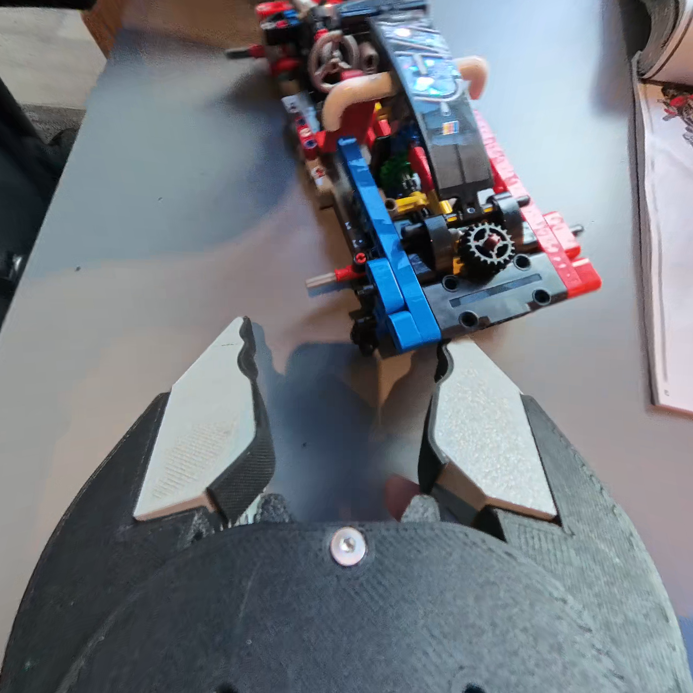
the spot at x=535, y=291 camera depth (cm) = 11.5
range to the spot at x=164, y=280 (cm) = 15.7
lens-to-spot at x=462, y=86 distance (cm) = 11.2
